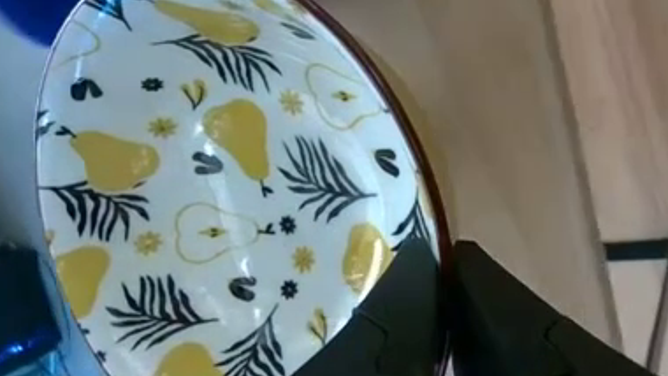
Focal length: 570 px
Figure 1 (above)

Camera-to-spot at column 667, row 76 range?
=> roughly 25.7 centimetres
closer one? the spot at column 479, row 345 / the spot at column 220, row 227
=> the spot at column 479, row 345
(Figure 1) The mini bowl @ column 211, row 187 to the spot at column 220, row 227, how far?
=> roughly 1.1 centimetres
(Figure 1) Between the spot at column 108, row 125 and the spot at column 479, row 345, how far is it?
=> roughly 11.6 centimetres
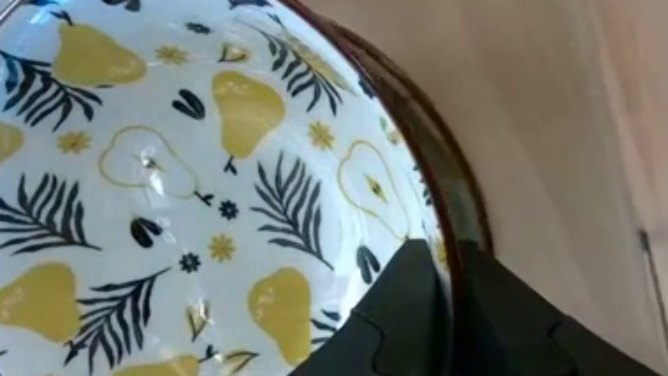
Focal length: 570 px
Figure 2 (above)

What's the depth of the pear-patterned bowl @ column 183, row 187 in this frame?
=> roughly 16.7 centimetres
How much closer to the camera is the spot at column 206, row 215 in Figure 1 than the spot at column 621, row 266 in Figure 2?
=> 13.1 centimetres
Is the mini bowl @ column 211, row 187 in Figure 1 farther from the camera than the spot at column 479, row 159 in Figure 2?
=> no
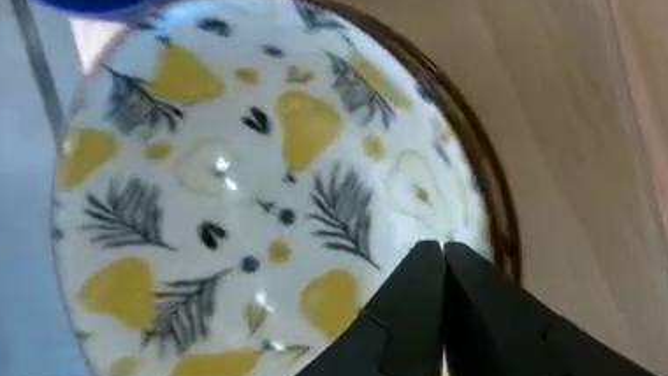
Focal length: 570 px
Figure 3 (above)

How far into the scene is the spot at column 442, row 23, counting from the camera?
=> roughly 16.9 centimetres
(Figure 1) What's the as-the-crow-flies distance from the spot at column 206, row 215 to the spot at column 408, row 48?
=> roughly 7.8 centimetres
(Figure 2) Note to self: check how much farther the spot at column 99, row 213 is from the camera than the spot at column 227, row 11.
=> roughly 3.9 centimetres
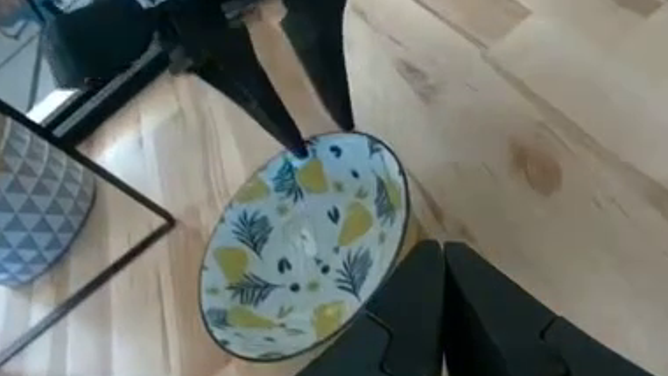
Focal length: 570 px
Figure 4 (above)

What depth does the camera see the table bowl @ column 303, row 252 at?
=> roughly 30.4 centimetres
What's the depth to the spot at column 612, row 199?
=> roughly 24.5 centimetres
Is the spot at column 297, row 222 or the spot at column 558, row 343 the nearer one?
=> the spot at column 558, row 343
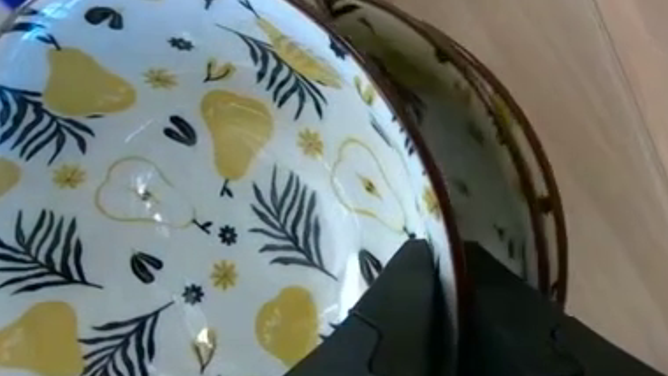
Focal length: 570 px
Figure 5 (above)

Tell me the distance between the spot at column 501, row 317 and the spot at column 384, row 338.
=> roughly 1.7 centimetres
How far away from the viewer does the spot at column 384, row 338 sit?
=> roughly 6.7 centimetres
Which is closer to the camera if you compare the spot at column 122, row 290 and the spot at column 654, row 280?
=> the spot at column 122, row 290
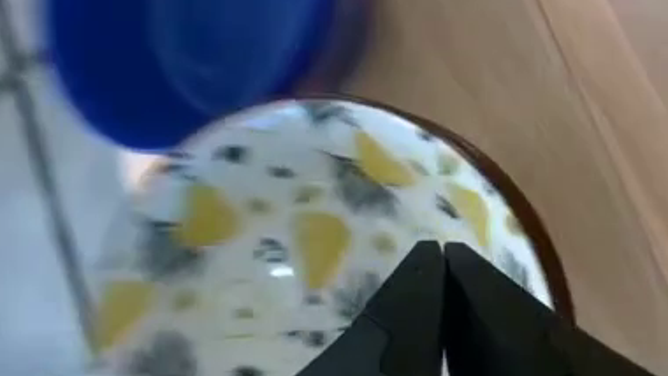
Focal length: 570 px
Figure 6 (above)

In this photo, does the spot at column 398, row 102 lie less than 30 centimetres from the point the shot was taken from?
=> yes
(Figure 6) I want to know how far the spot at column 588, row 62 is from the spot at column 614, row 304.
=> roughly 17.8 centimetres
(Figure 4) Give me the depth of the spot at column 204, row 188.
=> roughly 44.8 centimetres
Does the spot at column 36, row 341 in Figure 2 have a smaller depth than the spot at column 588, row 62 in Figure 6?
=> yes
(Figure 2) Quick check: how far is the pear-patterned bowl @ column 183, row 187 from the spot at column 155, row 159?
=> roughly 1.1 centimetres
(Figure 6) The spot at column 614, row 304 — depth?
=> roughly 16.7 centimetres
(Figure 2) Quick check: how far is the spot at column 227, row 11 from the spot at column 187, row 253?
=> roughly 7.3 centimetres
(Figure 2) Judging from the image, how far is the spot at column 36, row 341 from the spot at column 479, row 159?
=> roughly 22.9 centimetres
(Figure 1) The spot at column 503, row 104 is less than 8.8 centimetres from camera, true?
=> no
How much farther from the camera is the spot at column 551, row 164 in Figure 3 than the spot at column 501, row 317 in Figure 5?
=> 8.6 centimetres
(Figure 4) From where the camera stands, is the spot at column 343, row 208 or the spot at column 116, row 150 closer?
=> the spot at column 343, row 208
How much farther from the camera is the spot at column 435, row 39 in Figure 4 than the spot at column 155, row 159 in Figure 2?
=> 21.5 centimetres
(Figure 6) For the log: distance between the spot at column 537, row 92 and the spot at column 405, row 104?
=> roughly 4.6 centimetres
